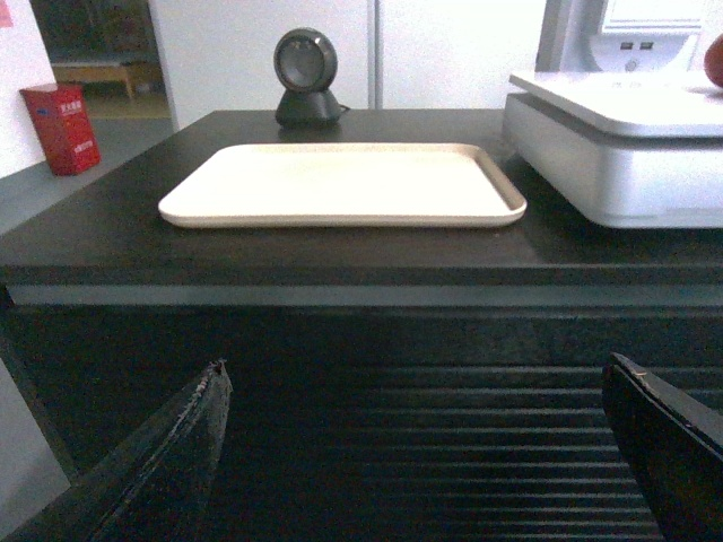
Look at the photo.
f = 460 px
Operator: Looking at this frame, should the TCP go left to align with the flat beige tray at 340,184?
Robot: yes
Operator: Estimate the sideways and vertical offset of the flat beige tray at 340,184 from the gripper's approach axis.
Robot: left: 0.04 metres; down: 0.08 metres
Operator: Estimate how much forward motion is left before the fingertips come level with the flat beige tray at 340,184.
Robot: ~0.37 metres
